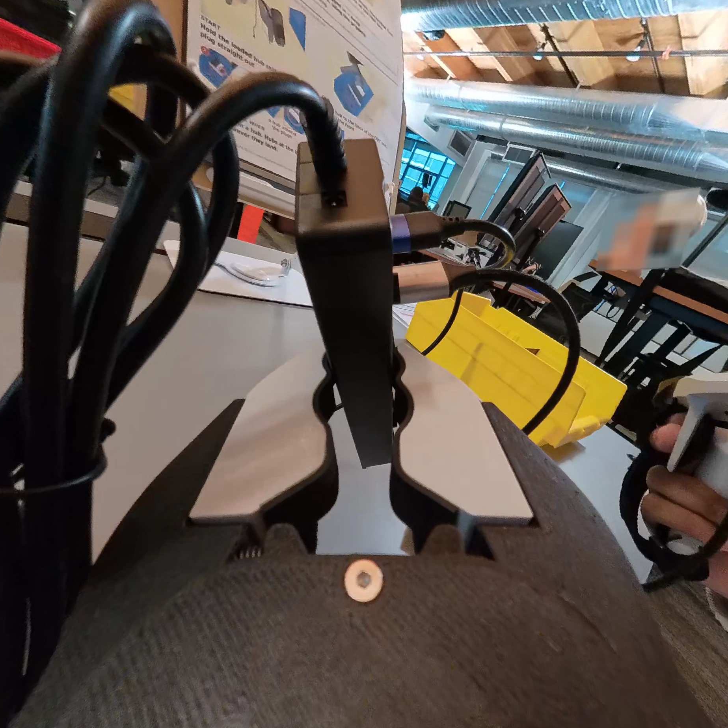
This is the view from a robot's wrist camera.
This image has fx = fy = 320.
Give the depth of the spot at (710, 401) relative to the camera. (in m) Maybe 0.170 m.
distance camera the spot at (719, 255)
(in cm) Estimated at 457.0 cm.
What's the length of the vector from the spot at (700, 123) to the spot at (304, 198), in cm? My estimate is 541.7 cm.
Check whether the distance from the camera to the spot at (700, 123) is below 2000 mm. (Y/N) N.
